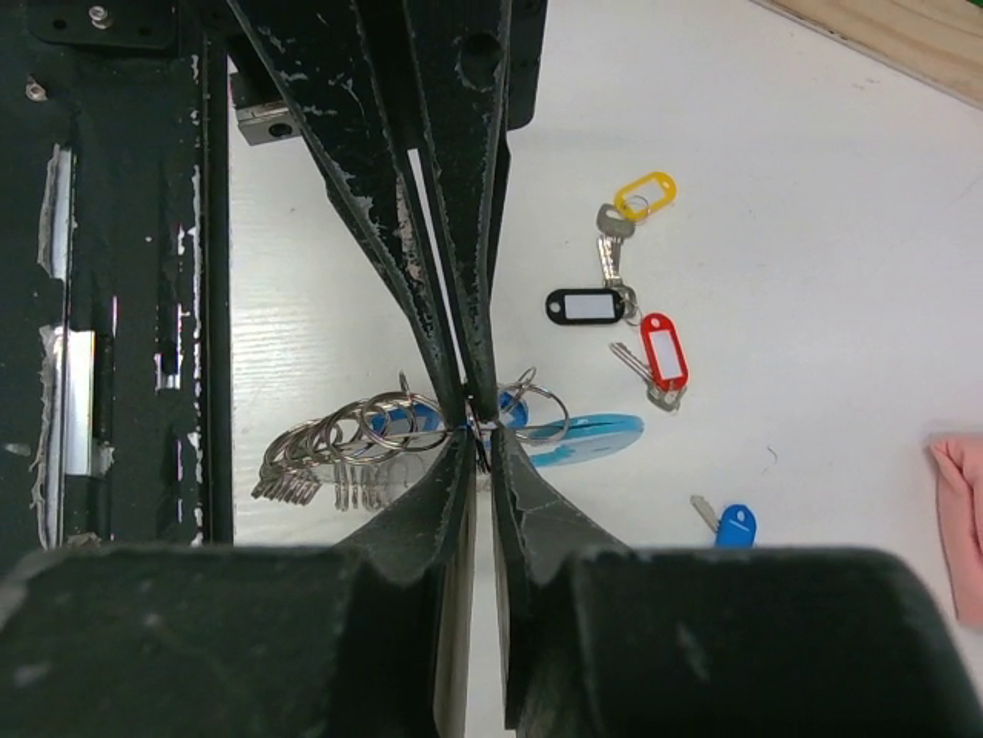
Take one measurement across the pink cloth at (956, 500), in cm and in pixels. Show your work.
Physical span ≈ 10.6 cm
Endpoints: (956, 437), (956, 612)
Span in the image = 612 − 437 = 175 px
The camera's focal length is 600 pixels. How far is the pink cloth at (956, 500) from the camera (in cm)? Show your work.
Depth = focal length × physical span / span in the image = 600 × 10.6 / 175 = 36.3 cm
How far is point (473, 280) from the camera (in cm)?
12.4
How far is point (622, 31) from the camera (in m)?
0.405
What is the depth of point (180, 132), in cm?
32.1
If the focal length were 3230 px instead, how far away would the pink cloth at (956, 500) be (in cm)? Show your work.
Depth = focal length × physical span / span in the image = 3230 × 10.6 / 175 = 195.6 cm
